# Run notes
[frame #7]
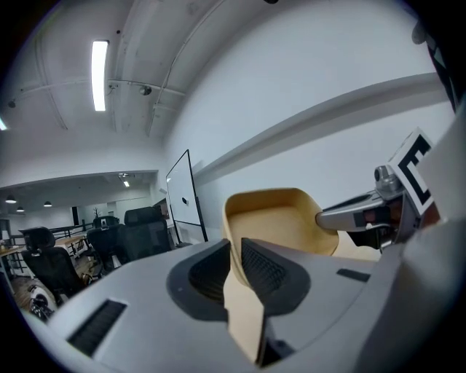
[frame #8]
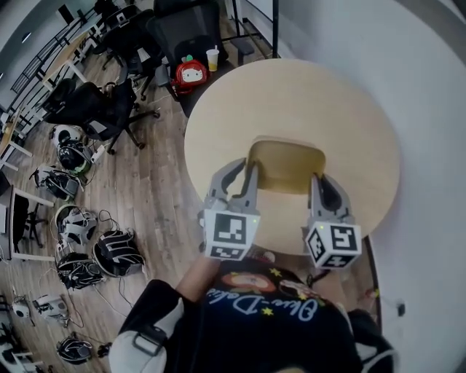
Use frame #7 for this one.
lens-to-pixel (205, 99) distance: 1.2 m.
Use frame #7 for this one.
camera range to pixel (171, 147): 2.2 m.
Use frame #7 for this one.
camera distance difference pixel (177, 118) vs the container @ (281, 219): 1.7 m.
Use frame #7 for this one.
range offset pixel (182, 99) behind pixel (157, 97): 0.3 m.
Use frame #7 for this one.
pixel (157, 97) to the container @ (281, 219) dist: 2.6 m.
